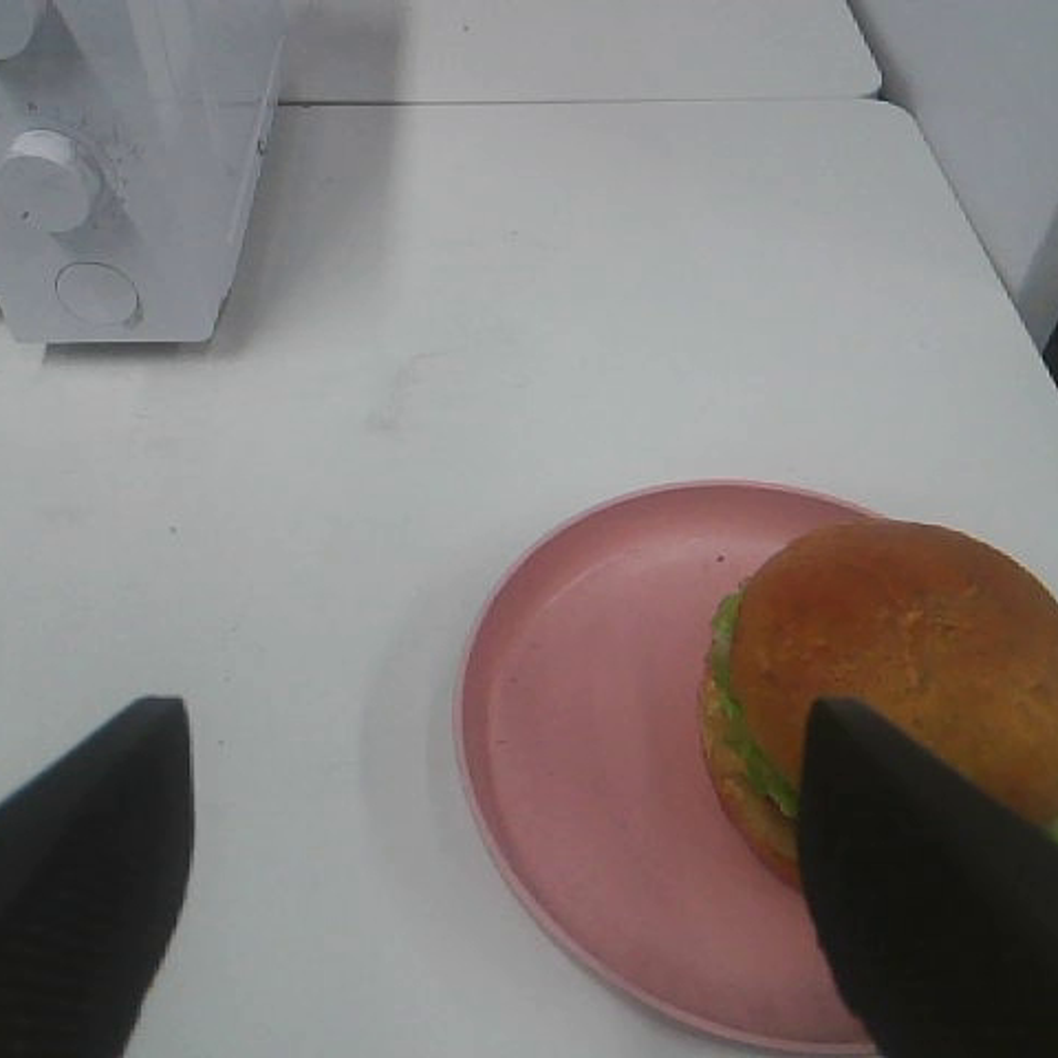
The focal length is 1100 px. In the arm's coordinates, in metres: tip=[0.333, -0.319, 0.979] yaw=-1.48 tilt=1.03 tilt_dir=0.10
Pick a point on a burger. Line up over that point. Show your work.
Burger: at (909, 618)
Where the gripper would land: below the image
Gap right in the image ≈ 0.114 m
Gap up in the image ≈ 0.107 m
Image right, in the arm's axes = (cos(yaw), sin(yaw)) = (cos(-1.48), sin(-1.48)) = (0.091, -0.996)
Image up, in the arm's axes = (-sin(yaw), cos(yaw)) = (0.996, 0.091)
Move = gap right * image right + gap up * image up = 0.114 * (0.091, -0.996) + 0.107 * (0.996, 0.091) = (0.117, -0.104) m
Target = tip + move = (0.333, -0.319) + (0.117, -0.104) = (0.450, -0.423) m
Length of the move = sqrt(0.117^2 + (-0.104)^2) = 0.157 m
Already lined up (within 0.02 m)? 0.157 >= 0.02, so no
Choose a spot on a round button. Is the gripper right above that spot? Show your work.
Round button: at (95, 292)
Where the gripper would land: below the image
Gap right in the image ≈ -0.176 m
Gap up in the image ≈ 0.327 m
Image right, in the arm's axes = (cos(yaw), sin(yaw)) = (cos(-1.48), sin(-1.48)) = (0.091, -0.996)
Image up, in the arm's axes = (-sin(yaw), cos(yaw)) = (0.996, 0.091)
Move = gap right * image right + gap up * image up = -0.176 * (0.091, -0.996) + 0.327 * (0.996, 0.091) = (0.310, 0.205) m
Target = tip + move = (0.333, -0.319) + (0.310, 0.205) = (0.643, -0.114) m
Length of the move = sqrt(0.310^2 + 0.205^2) = 0.372 m
Lined up (within 0.02 m)? 0.372 >= 0.02, so no
